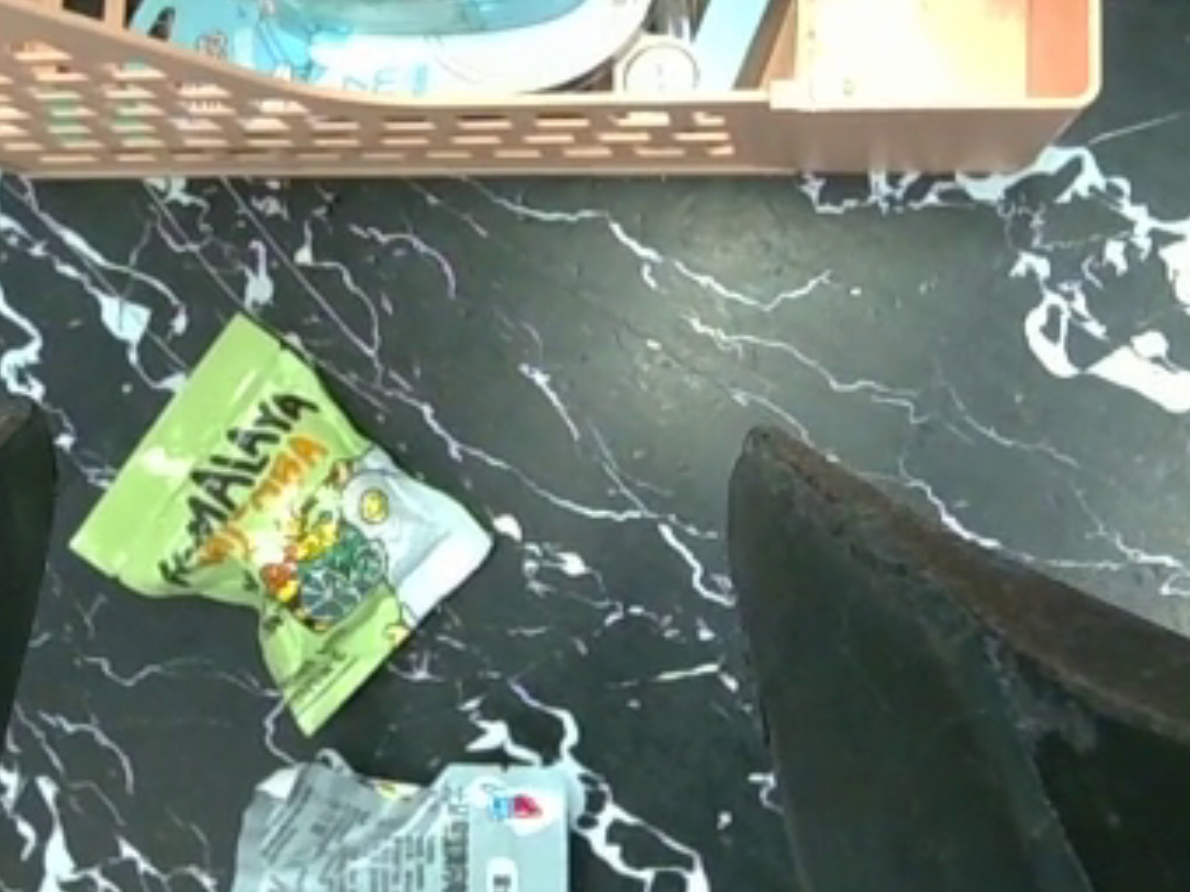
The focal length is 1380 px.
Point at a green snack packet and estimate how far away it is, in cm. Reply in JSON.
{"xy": [295, 519], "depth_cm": 40.8}
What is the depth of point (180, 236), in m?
0.451
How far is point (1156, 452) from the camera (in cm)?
36.2
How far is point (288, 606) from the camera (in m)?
0.401
